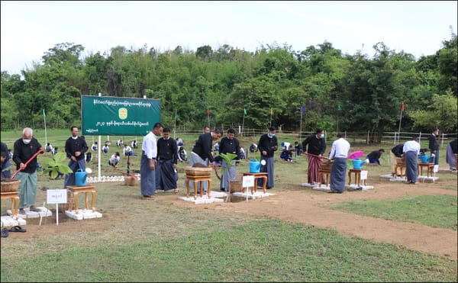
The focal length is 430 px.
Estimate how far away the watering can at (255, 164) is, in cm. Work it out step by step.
Endpoints: (254, 158), (254, 173)
Real size: about 34.9 cm
Apparent size = 173 - 158 = 15 px
Depth = focal length * real size / apparent size = 430 * 34.9 / 15 = 1000.5 cm
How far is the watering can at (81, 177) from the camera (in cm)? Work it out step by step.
Endpoints: (80, 168), (80, 186)
Real size: about 30.8 cm
Apparent size = 186 - 168 = 18 px
Depth = focal length * real size / apparent size = 430 * 30.8 / 18 = 735.8 cm
